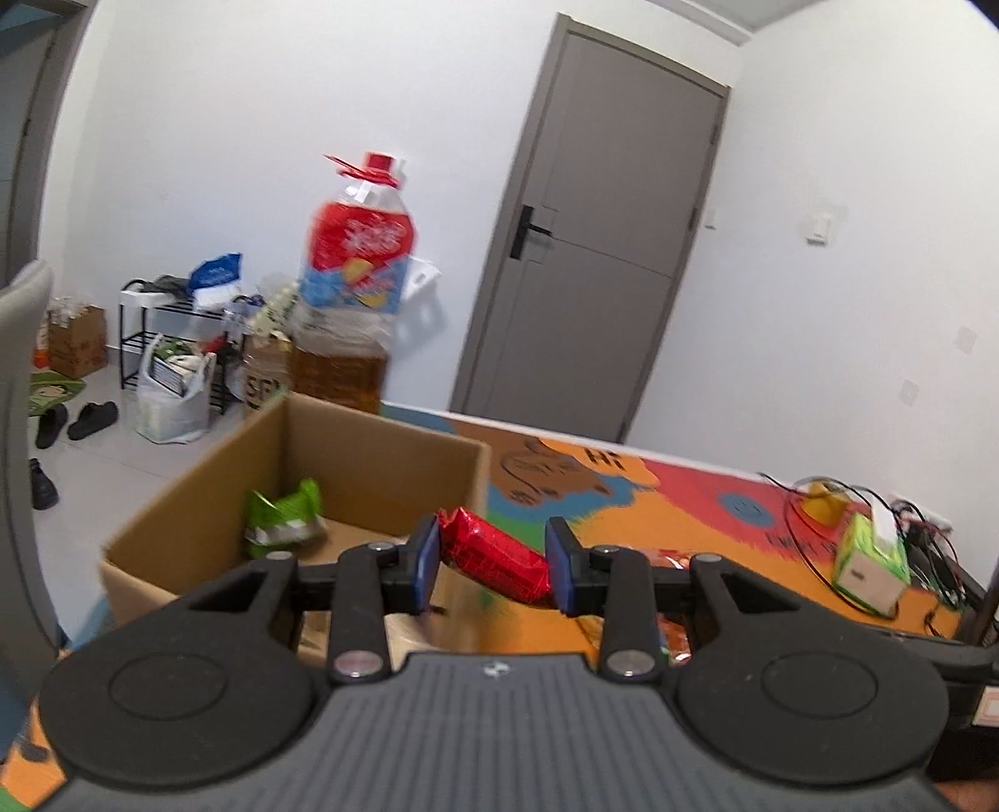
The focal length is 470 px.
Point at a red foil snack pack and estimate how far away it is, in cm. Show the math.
Position in the image: (494, 556)
Endpoints: (482, 585), (512, 536)
Size in the image = sqrt((512 - 482)^2 + (585 - 536)^2) = 57 px
Real size ≈ 1.9 cm
Depth = focal length * real size / size in the image = 470 * 1.9 / 57 = 15.7 cm
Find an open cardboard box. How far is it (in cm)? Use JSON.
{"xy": [188, 524], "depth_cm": 19.7}
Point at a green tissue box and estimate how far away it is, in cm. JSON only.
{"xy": [871, 562], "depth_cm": 38.3}
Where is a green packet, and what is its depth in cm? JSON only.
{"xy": [281, 515], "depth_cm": 27.1}
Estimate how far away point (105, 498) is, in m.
1.090
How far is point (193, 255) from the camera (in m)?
1.684
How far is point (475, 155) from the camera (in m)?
1.673
